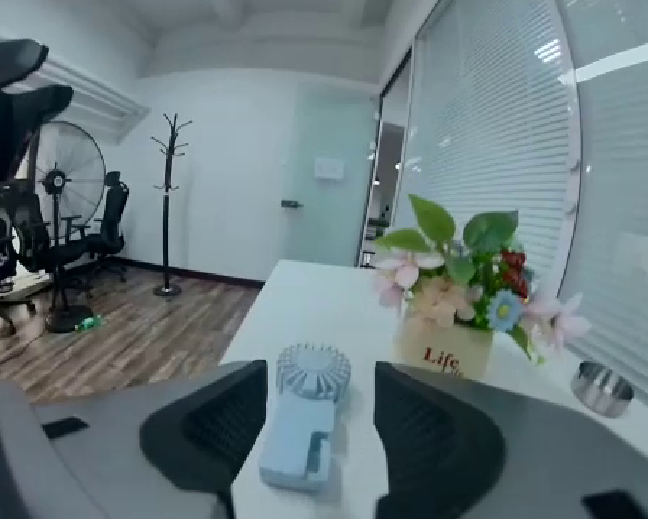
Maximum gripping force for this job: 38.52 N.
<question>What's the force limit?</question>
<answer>38.52 N</answer>
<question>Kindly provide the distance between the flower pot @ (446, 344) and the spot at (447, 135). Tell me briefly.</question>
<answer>About 100.9 cm.</answer>
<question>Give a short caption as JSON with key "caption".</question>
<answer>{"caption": "A gripper over a white table with a small handheld fan and a pot of flowers in an office"}</answer>
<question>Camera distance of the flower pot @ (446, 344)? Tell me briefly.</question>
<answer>The camera is 21.2 cm from the flower pot @ (446, 344).</answer>
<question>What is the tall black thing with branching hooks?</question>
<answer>It is a coat stand.</answer>
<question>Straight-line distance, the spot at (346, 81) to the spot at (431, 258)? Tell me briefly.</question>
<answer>Straight line: 255.0 cm.</answer>
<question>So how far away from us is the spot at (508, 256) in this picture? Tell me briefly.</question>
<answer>Maybe 17.1 cm.</answer>
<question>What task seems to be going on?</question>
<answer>The gripper seems to be reaching for, or has just released, the small light blue fan on the table.</answer>
